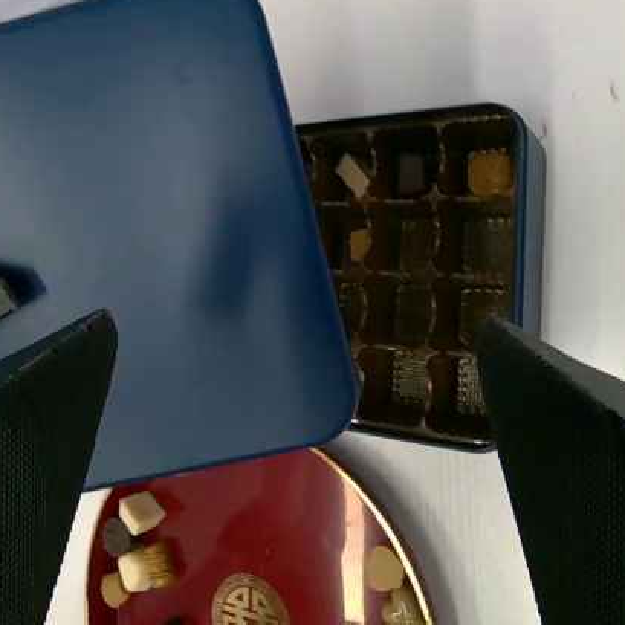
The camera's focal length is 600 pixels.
For lining up with the blue lid, which lateral direction is correct for the gripper?

Left.

To end up at the gold emblem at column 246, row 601, should the blue lid be nudged left or right?

Right.

To bring the red plate at column 269, row 537 to the blue lid, is the motion to the right or to the left in the image?

Left.

Using the blue lid as the anchor, which vertical direction in the image is the red plate at column 269, row 537? Answer up or down.

Down.

Which way, closer to the camera or farther from it, must the blue lid be carried to arrive at the red plate at column 269, row 537?

Farther.

In the wrist camera image, which vertical direction is the gold emblem from the blue lid? Reply with down or up.

Down.

The gold emblem is the goal; which way does the blue lid move relative to the camera: farther or closer?

Farther.

